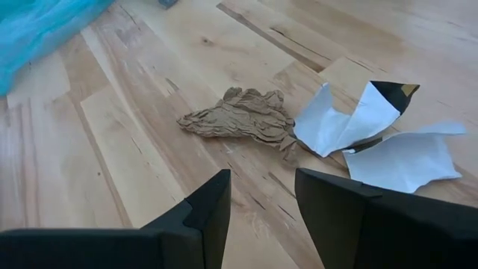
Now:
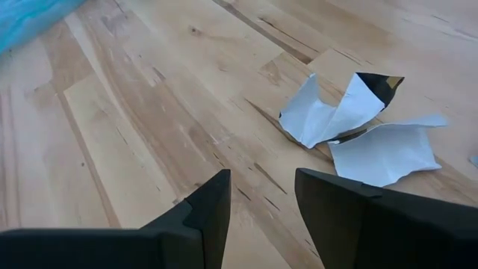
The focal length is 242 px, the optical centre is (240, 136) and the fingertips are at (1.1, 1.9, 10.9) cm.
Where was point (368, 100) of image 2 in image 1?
[383, 108]
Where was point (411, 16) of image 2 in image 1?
[424, 22]
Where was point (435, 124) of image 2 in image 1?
[454, 132]
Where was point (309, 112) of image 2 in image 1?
[323, 121]
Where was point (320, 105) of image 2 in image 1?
[334, 114]
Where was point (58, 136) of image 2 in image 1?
[76, 146]
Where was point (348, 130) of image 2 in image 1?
[363, 138]
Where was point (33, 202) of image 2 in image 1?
[52, 207]
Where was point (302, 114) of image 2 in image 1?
[315, 123]
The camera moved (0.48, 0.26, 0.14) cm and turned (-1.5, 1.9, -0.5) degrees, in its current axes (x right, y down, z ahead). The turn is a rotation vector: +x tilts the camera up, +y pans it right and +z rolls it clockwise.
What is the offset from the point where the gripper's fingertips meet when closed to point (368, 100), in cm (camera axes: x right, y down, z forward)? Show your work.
Same point in image 1: (383, 108)
Lens distortion: small
With the camera's turn undone = (383, 108) rotated by (1.5, -1.9, 0.5) degrees = (373, 103)
Parallax in x = 373 - 368 = 5 px, too small to triangulate
Depth ≈ 18.2 cm
Right of the camera = (x - centre x) · depth / focal length = (368 - 240) · 18.2 / 242 = 9.6 cm
Down from the camera = (y - centre y) · depth / focal length = (100 - 136) · 18.2 / 242 = -2.7 cm
Offset = (right, down, depth) - fingertips = (9.6, -2.7, 18.2) - (1.1, 1.9, 10.9) = (8.5, -4.6, 7.3) cm
Would closing now pinch that exact spot? no
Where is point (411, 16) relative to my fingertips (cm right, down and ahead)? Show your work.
Same point in image 1: (424, 22)
Lens distortion: small
With the camera's turn undone = (424, 22) rotated by (1.5, -1.9, 0.5) degrees = (415, 19)
Parallax in x = 415 - 411 = 4 px, too small to triangulate
Depth ≈ 24.9 cm
Right of the camera ≈ 17.8 cm
Down from the camera ≈ -12.5 cm
Offset = (right, down, depth) - fingertips = (17.8, -12.5, 24.9) - (1.1, 1.9, 10.9) = (16.7, -14.4, 14.0) cm
Would closing now pinch that exact spot? no
